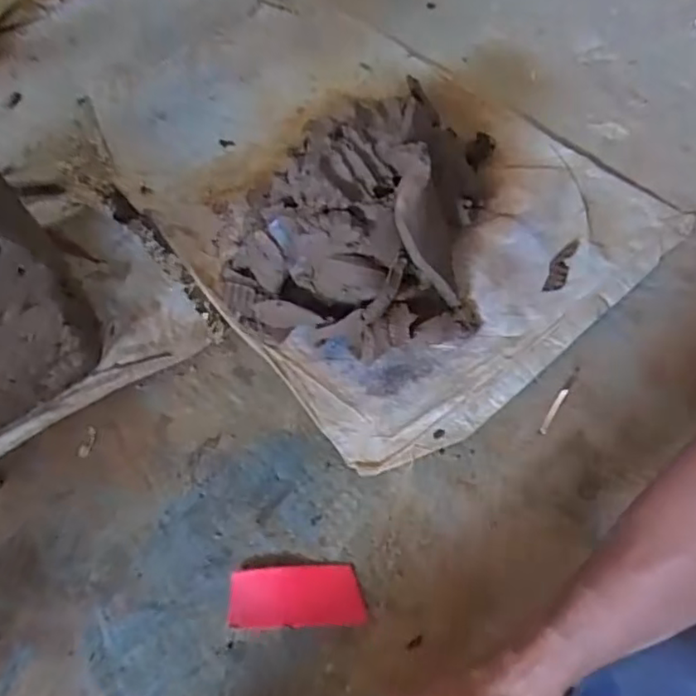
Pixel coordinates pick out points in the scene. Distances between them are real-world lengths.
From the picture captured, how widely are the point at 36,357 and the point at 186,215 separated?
0.249 meters

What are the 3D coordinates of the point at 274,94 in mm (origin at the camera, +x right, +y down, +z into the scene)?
(-100, -346, 834)

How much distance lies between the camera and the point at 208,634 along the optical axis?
48.4 cm

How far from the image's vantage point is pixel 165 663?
1.562 ft

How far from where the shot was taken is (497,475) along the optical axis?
53.8 cm

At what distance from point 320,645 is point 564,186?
0.551m

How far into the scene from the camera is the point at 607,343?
596 mm

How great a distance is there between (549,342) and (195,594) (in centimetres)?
39.4

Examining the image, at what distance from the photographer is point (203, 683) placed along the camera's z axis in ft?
1.530

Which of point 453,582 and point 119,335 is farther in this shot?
point 119,335

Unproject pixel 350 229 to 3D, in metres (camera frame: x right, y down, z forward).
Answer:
(0.003, -0.112, 0.575)

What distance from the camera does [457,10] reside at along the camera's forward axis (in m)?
0.969

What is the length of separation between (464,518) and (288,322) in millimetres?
253

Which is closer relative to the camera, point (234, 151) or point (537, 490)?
point (537, 490)

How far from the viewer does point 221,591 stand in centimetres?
50.0

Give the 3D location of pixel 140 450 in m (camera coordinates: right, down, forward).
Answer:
(-0.194, 0.096, 0.573)

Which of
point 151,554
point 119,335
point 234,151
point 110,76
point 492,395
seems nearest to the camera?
point 151,554

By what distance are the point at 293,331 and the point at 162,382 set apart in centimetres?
14.0

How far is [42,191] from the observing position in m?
0.755

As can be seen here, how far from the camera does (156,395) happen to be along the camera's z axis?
1.977ft

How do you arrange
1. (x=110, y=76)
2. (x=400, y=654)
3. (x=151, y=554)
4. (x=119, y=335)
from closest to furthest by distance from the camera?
(x=400, y=654) < (x=151, y=554) < (x=119, y=335) < (x=110, y=76)

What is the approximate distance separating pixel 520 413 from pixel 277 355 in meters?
0.242
